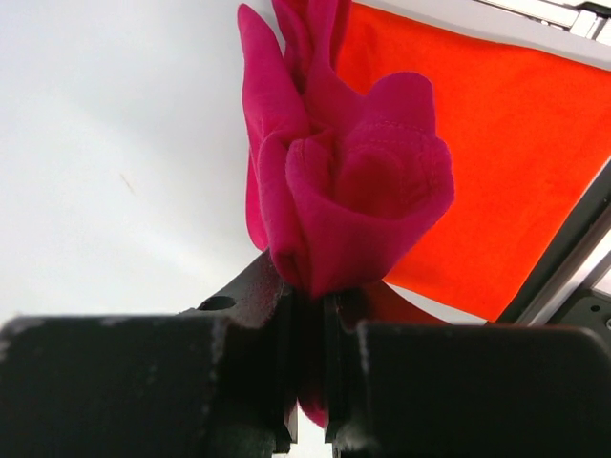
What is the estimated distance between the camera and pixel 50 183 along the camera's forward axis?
1.493 feet

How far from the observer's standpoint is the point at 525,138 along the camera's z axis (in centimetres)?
26.9

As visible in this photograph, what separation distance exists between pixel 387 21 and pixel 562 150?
154mm

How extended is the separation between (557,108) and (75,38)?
45.4cm

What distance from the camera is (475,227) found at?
0.988 ft

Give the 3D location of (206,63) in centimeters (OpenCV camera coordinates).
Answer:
(-9.5, -16.5, 36.1)

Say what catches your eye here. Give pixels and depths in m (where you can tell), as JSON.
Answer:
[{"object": "crimson-pink t-shirt", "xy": [353, 182]}, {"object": "orange-red t-shirt", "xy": [506, 143], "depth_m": 0.272}]

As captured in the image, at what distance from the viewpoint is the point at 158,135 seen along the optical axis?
0.395 metres

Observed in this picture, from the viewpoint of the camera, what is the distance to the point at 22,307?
526 mm

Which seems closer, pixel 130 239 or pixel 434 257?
pixel 434 257

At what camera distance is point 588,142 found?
0.257 metres

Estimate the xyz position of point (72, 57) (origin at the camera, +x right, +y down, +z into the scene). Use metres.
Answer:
(-0.250, -0.191, 0.402)

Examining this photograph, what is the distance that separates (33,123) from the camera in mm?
440

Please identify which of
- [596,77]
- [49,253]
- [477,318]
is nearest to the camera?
[596,77]

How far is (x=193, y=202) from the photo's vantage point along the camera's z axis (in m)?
0.402

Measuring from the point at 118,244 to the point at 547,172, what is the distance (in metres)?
0.438

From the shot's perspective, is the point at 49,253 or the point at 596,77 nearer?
the point at 596,77

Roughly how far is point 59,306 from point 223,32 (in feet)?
1.343
